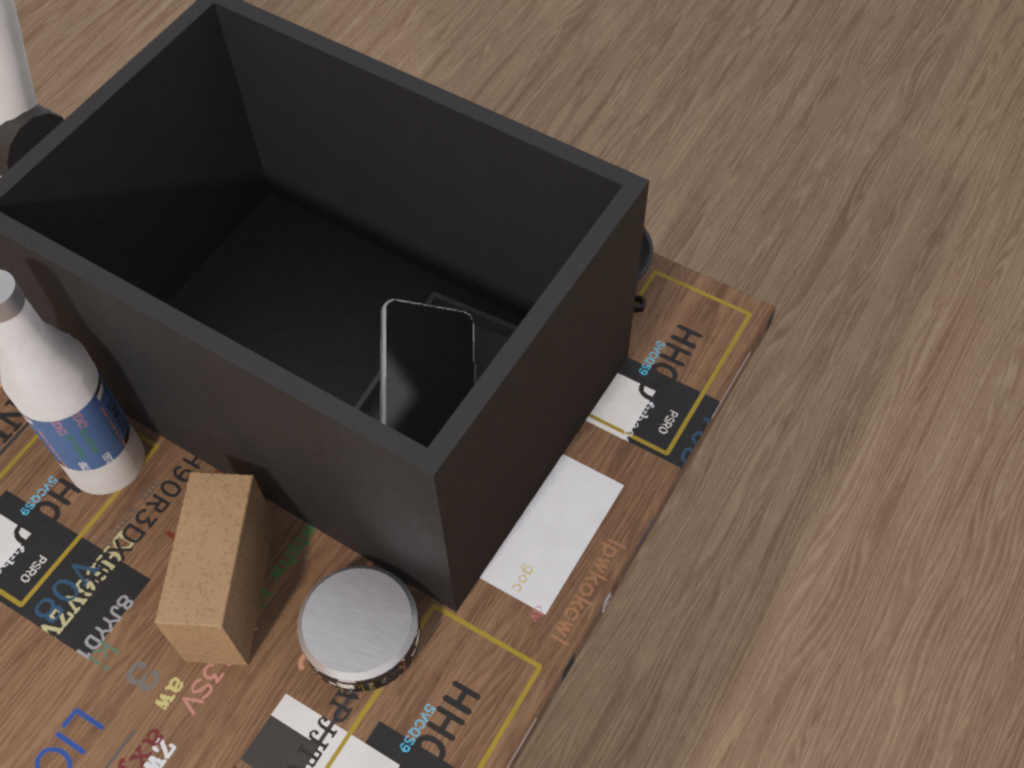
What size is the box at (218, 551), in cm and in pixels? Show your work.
Physical size ≈ 13.5 cm
Edges: (198, 661), (233, 474)
Apparent size = √((233 − 198)² + (661 − 474)²) = 190 px
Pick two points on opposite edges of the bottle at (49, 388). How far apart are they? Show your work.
Physical size ≈ 5.8 cm
Edges: (20, 410), (90, 358)
Apparent size = √((90 − 20)² + (410 − 358)²) = 87 px
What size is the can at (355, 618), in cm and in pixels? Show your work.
Physical size ≈ 8.8 cm
Edges: (343, 568), (374, 689)
Apparent size = √((374 − 343)² + (689 − 568)²) = 125 px
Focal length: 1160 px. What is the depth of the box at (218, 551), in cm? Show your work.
Distance from the camera = focal length × physical size / apparent size = 1160 × 13.5 / 190 = 82.4 cm
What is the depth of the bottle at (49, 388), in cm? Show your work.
Distance from the camera = focal length × physical size / apparent size = 1160 × 5.8 / 87 = 77.3 cm
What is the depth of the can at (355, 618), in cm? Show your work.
Distance from the camera = focal length × physical size / apparent size = 1160 × 8.8 / 125 = 81.7 cm
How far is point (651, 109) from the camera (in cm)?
226.9
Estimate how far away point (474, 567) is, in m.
0.84
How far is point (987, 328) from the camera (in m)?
1.99
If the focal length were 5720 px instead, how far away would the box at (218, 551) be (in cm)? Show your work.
Distance from the camera = focal length × physical size / apparent size = 5720 × 13.5 / 190 = 406.4 cm
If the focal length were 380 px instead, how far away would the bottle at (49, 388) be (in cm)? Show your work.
Distance from the camera = focal length × physical size / apparent size = 380 × 5.8 / 87 = 25.3 cm
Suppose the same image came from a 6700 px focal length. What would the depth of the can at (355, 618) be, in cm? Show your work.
Distance from the camera = focal length × physical size / apparent size = 6700 × 8.8 / 125 = 471.7 cm
